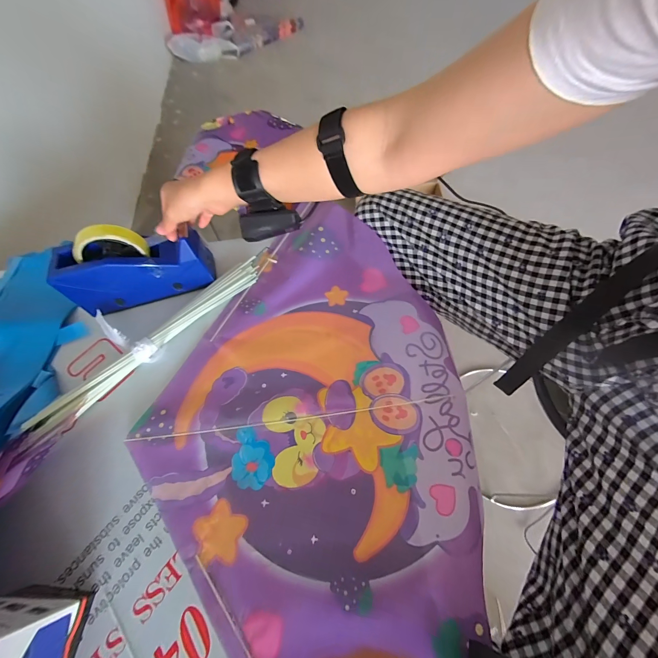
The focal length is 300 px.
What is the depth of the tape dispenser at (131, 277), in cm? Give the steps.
Edges: (47, 283), (214, 265)
Physical span ≈ 25.2 cm
Span in pixels = √((214 - 47)² + (283 - 265)²) = 168 px
Depth = focal length × physical span / span in pixels = 300 × 25.2 / 168 = 45.0 cm
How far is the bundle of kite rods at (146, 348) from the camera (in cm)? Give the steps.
Edges: (28, 430), (261, 258)
Physical span ≈ 43.1 cm
Span in pixels = √((261 - 28)² + (430 - 258)²) = 290 px
Depth = focal length × physical span / span in pixels = 300 × 43.1 / 290 = 44.6 cm
